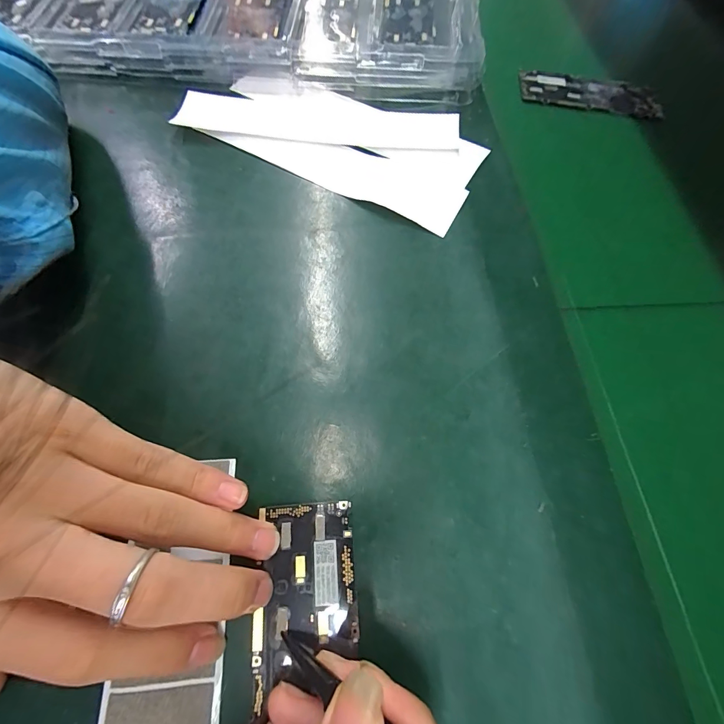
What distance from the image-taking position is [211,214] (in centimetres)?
23.7

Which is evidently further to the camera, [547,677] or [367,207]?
[367,207]

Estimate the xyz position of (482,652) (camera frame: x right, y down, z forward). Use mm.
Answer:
(52, 124, 148)

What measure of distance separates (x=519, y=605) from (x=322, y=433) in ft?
0.389

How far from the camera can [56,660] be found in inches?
4.18

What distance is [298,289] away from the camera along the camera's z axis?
0.215m

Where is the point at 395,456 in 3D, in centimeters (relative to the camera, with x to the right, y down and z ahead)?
(1.7, 4.8, 17.8)

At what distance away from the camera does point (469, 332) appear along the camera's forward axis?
20.6 cm

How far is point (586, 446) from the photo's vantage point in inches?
7.05

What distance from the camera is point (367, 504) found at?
0.554 ft

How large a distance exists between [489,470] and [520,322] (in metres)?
0.089

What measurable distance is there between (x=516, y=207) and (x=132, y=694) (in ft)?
1.066

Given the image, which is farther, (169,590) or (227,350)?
(227,350)

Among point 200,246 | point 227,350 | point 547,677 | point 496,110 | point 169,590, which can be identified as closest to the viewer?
point 169,590

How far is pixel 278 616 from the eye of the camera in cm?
14.8

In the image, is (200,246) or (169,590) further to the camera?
(200,246)

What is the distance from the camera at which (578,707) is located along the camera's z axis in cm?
13.9

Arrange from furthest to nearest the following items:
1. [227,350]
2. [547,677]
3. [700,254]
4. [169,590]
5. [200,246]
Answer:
[700,254]
[200,246]
[227,350]
[547,677]
[169,590]

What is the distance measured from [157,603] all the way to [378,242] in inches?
8.22

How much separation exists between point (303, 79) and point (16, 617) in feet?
1.195

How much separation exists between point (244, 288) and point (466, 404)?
0.148 metres

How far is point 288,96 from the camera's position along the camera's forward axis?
11.48 inches

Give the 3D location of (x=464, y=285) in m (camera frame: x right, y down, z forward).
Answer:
(0.065, -0.048, 0.217)
